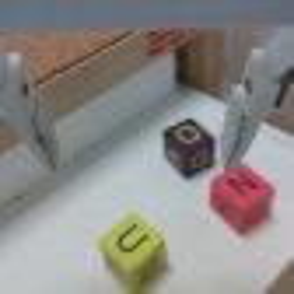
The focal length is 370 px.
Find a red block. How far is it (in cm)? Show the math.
Pixel: (236, 194)
Endpoints: (223, 216), (260, 179)
Size in the image = √((260 - 223)² + (216 - 179)²) = 52 px
Real size ≈ 4.0 cm
Distance = focal length × real size / size in the image = 370 × 4.0 / 52 = 28.5 cm
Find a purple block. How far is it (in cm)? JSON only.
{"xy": [187, 145], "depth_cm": 31.6}
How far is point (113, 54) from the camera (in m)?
0.31
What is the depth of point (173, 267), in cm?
27.4
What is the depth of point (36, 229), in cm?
30.7
